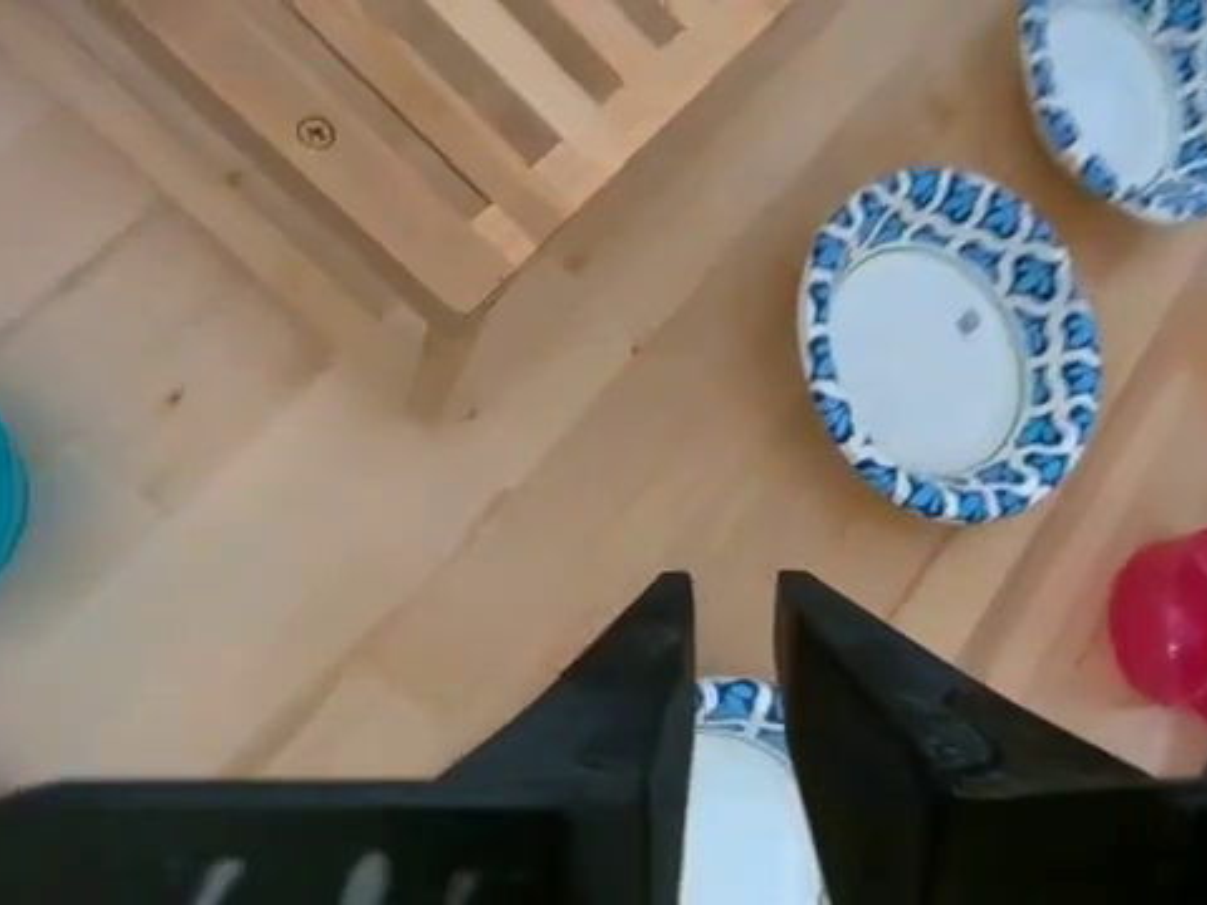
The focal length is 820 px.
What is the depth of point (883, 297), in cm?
43.3
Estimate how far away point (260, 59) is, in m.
0.19
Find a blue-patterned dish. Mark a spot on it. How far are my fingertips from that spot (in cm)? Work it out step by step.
Where the fingertips would meet: pixel (746, 602), depth ≈ 11.0 cm
Blue-patterned dish: pixel (946, 343), depth ≈ 44.7 cm
Forward = object depth - fingertip depth = 44.7 - 11.0 = 33.7 cm
Right of the fingertips ≈ 14.2 cm
Down from the fingertips ≈ -8.4 cm
Straight-line distance = √(forward² + right² + down²) = √(33.7² + 14.2² + (-8.4)²) = 37.5 cm
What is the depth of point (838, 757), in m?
0.08
